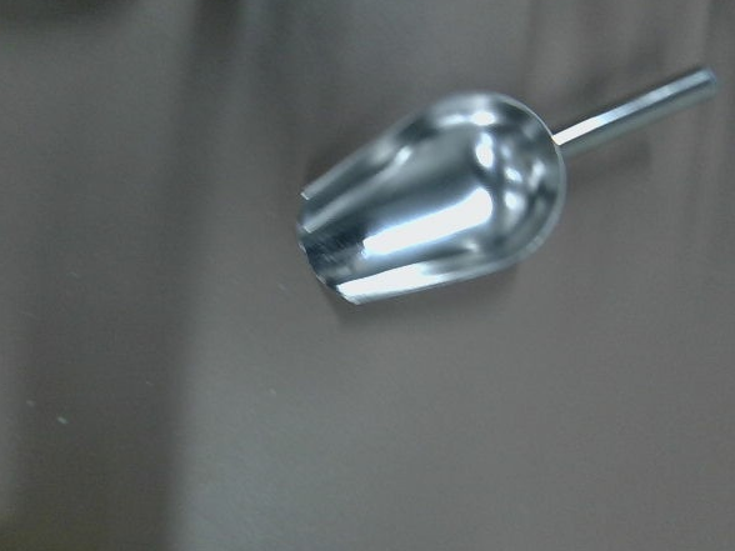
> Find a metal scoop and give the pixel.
(436, 214)
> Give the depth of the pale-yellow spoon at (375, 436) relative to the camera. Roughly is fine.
I can't answer that: there isn't a pale-yellow spoon in the photo.
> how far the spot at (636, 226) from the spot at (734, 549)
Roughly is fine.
Looks like 23 centimetres.
